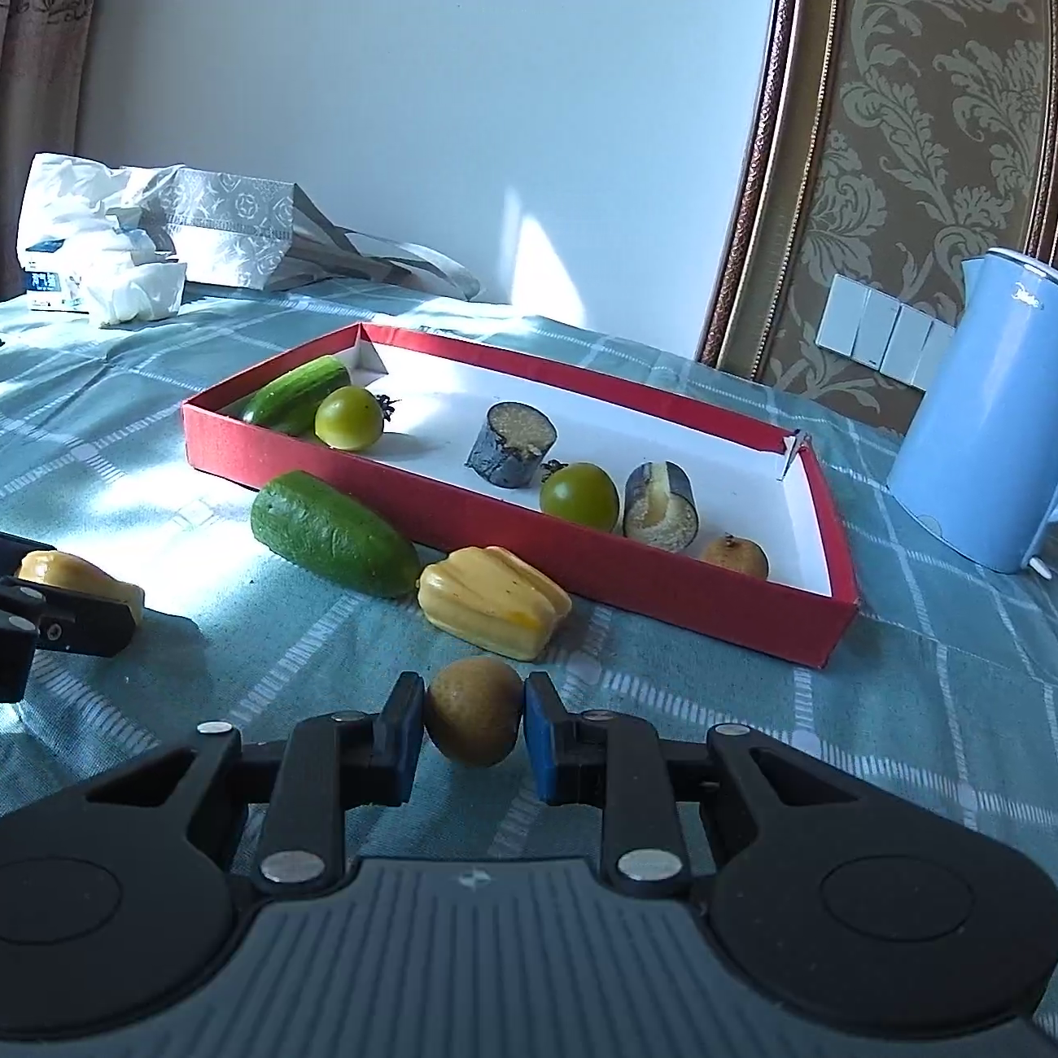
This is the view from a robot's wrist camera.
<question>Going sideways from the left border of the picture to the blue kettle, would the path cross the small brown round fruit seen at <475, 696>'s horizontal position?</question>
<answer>Yes</answer>
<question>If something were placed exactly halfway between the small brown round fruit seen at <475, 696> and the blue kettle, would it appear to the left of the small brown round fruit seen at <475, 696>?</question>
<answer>No</answer>
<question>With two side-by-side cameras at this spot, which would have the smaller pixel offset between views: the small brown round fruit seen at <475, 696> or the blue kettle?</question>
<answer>The blue kettle</answer>
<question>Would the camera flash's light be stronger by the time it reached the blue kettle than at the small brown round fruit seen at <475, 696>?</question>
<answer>No</answer>
